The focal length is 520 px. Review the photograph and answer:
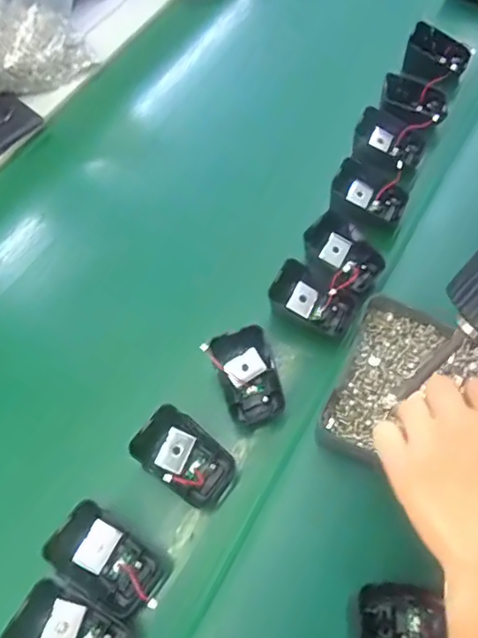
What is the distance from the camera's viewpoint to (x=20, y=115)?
551 millimetres

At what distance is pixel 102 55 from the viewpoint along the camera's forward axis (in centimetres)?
68.8

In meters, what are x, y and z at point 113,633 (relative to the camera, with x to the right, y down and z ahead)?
(-0.079, 0.201, 0.351)

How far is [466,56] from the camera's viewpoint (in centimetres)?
53.1

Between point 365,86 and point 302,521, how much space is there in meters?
1.03

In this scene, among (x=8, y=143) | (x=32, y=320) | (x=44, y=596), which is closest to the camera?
(x=44, y=596)

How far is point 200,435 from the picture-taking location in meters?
0.39

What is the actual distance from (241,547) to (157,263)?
2.003ft

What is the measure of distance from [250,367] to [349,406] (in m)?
0.08

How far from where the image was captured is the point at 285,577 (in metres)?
0.41

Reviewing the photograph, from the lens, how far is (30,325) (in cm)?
78.8

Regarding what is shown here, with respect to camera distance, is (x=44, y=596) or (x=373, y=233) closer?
(x=44, y=596)

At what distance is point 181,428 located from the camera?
388 mm

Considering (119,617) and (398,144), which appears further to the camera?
(398,144)

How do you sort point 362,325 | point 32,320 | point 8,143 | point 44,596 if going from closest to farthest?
point 44,596 → point 362,325 → point 8,143 → point 32,320

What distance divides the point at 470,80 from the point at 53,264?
66.1 cm

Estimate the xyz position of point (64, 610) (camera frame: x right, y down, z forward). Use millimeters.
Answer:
(-109, 185, 349)

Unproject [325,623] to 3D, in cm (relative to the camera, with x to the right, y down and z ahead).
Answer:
(6.6, 22.5, 39.3)

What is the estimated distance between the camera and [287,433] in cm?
42.2

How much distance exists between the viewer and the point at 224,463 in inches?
15.30

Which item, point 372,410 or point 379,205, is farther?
point 379,205

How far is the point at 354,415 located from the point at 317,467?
0.260 ft

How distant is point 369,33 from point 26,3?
0.72m
